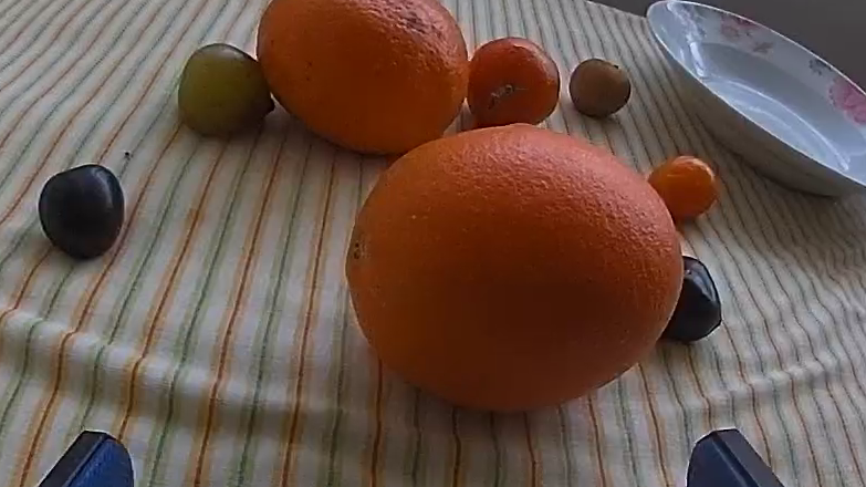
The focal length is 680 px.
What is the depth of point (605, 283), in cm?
13.0
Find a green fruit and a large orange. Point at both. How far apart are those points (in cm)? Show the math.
Green fruit: at (226, 96), depth ~ 21.2 cm
Large orange: at (514, 267), depth ~ 12.6 cm
Gap in the image plane ~ 9.5 cm
Depth gap = 21.2 - 12.6 = 8.6 cm
Total distance = sqrt(gap in the image plane**2 + depth gap**2) = sqrt(9.5**2 + 8.6**2) = 12.8 cm
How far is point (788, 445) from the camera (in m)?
0.170
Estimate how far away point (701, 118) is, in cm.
30.9
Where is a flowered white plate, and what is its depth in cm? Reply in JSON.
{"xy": [779, 106], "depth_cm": 35.0}
